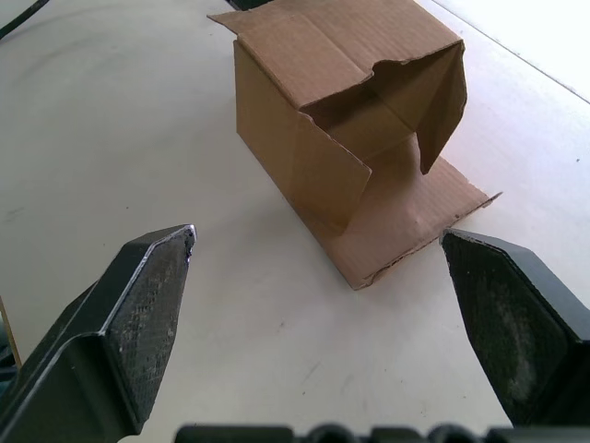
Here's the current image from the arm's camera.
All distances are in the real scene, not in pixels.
Between the spot at column 324, row 343 and the spot at column 561, row 126, the distance is 22 cm.
Between the spot at column 304, row 374 and the spot at column 414, row 174, the distance is 13 cm.
Between the spot at column 377, row 110 and the spot at column 346, row 34, the distance is 6 cm.
Looking at the spot at column 324, row 343 and the spot at column 561, row 126, what sits nearer the lens is the spot at column 324, row 343.
The distance between the lens and the spot at column 377, row 110 is 23 cm.
The spot at column 304, row 374 has a depth from the camera of 17 cm.
